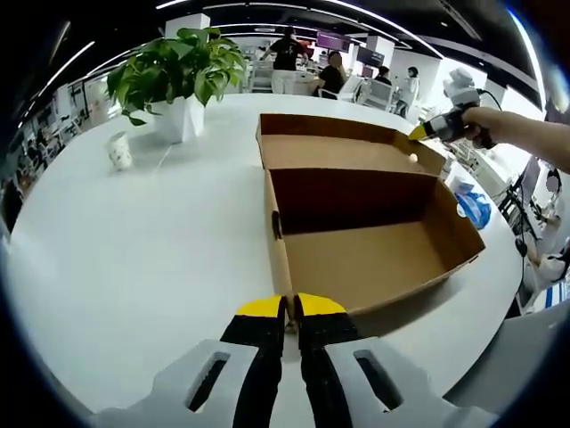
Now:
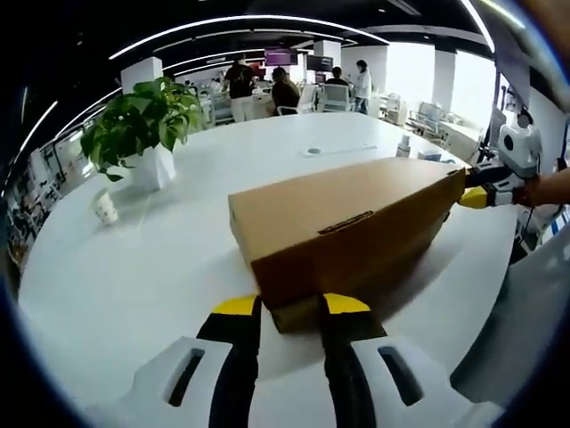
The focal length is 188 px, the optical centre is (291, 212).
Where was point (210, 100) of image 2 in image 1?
[252, 66]
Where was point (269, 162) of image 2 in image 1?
hidden
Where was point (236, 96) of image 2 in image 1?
[279, 68]
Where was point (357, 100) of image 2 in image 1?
[399, 103]
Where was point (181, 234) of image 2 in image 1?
[195, 196]
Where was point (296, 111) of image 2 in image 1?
[336, 98]
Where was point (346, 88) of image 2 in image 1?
[390, 89]
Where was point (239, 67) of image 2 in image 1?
[289, 41]
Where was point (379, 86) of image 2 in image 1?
[423, 96]
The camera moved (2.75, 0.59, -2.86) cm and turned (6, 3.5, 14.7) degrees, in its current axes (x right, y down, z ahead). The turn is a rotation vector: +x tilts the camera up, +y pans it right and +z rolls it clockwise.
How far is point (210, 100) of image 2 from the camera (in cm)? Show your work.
Same point in image 1: (252, 66)
Lens distortion: too large to triangulate
Depth by eye ≈ 249.8 cm
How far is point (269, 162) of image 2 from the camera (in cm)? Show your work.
Same point in image 1: hidden, so can't triangulate
Depth by eye ≈ 50.1 cm
